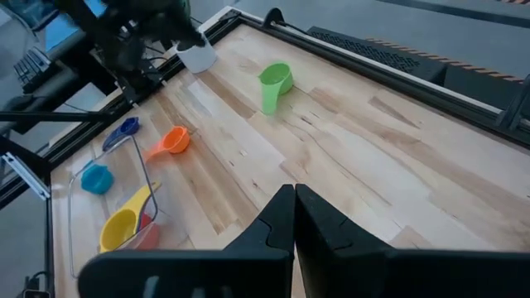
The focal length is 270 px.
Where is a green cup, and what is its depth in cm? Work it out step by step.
Location: (277, 75)
Opposite edges: (262, 89), (292, 86)
Apparent size = sqrt((292 - 262)^2 + (89 - 86)^2) = 30 px
Physical size: about 6.8 cm
Distance = focal length * physical size / apparent size = 270 * 6.8 / 30 = 61.2 cm
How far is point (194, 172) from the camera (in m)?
0.561
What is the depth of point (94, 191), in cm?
61.5
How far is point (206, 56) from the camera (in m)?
0.772
